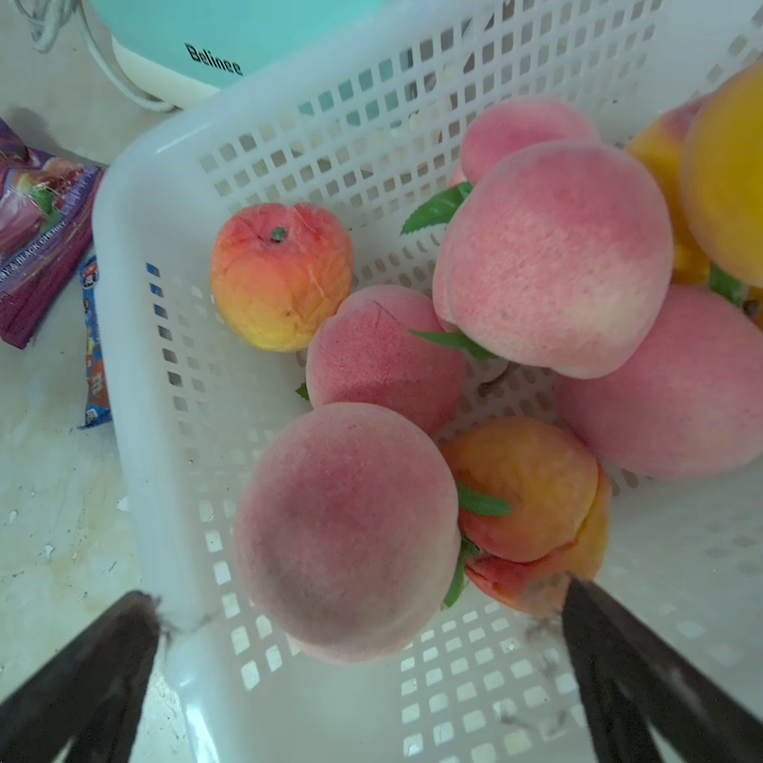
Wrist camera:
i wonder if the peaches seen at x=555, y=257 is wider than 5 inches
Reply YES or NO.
NO

